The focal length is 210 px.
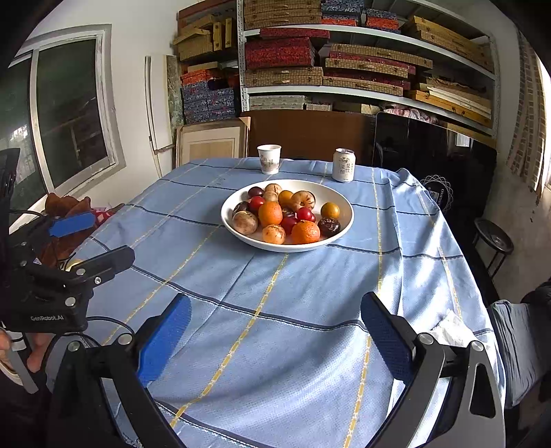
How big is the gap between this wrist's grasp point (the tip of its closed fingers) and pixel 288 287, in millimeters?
171

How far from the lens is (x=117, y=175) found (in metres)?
1.13

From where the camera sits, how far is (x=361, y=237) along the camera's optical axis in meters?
0.38

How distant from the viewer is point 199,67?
1.27 m

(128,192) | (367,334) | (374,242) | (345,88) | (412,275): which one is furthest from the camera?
(128,192)

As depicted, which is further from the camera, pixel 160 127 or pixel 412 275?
pixel 160 127

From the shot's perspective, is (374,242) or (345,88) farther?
(345,88)

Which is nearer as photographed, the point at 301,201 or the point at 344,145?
the point at 301,201

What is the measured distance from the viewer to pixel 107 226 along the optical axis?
43.0 centimetres

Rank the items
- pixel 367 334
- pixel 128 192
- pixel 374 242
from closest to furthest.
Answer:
pixel 367 334, pixel 374 242, pixel 128 192

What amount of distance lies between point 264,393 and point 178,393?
0.304ft

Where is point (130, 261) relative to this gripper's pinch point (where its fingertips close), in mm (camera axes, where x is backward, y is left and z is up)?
(-1, 111, 17)

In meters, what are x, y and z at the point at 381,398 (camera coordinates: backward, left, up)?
(-0.155, -0.112, -0.174)

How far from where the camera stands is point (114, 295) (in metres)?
0.27

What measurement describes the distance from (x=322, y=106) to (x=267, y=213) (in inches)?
49.26

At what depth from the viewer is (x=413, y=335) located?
6.9cm

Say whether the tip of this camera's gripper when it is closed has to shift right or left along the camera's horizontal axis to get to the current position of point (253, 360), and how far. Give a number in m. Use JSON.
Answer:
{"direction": "left", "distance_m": 0.027}

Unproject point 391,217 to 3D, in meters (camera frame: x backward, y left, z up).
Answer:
(-0.418, -0.251, 0.038)

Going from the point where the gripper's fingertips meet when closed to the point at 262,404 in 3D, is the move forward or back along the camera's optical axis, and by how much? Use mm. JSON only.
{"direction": "forward", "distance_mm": 28}

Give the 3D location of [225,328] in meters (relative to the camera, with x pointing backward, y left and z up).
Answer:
(-0.240, 0.064, -0.116)

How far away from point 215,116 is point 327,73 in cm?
93.0

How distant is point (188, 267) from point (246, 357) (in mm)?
186

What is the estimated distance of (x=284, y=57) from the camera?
0.98m

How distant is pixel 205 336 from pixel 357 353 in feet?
0.60

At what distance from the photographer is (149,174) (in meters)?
1.42

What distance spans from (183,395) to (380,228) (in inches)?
17.06

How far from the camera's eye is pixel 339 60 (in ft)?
3.13
